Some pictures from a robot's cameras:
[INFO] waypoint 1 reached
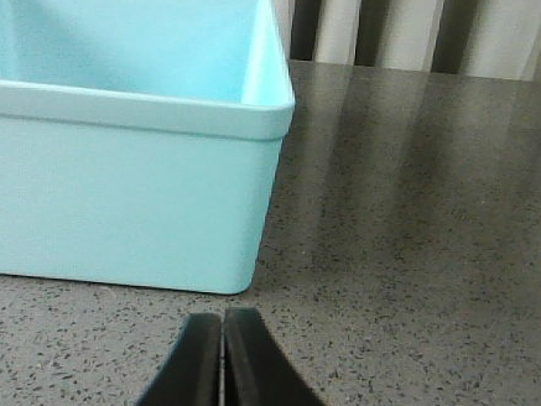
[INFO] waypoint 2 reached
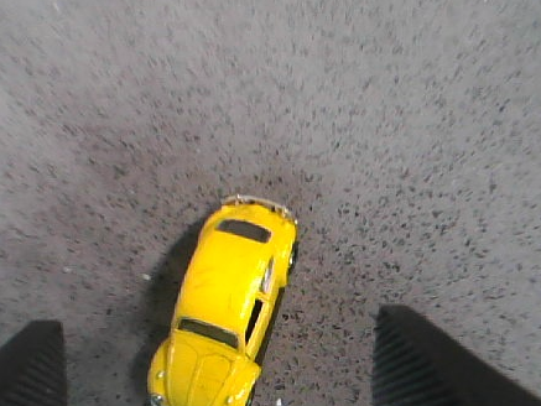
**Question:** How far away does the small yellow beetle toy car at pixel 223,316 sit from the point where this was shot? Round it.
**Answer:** 27 cm

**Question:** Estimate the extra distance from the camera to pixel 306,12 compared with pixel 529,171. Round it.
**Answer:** 5 cm

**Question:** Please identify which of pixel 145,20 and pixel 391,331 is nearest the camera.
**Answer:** pixel 391,331

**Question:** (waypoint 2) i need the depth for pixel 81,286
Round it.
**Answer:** 34 cm

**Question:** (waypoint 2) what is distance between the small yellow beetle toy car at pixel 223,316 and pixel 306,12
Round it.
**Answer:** 20 cm

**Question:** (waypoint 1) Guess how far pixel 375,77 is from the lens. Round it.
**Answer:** 72 cm

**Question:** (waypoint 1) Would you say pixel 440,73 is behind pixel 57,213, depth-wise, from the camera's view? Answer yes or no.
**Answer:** yes

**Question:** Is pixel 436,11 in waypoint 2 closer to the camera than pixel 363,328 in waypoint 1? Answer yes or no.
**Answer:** no

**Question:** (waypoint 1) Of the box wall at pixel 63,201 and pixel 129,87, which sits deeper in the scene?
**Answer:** pixel 129,87

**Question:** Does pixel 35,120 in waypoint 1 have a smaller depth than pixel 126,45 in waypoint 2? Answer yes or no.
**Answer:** yes

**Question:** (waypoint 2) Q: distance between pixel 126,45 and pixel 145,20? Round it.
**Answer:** 2 cm

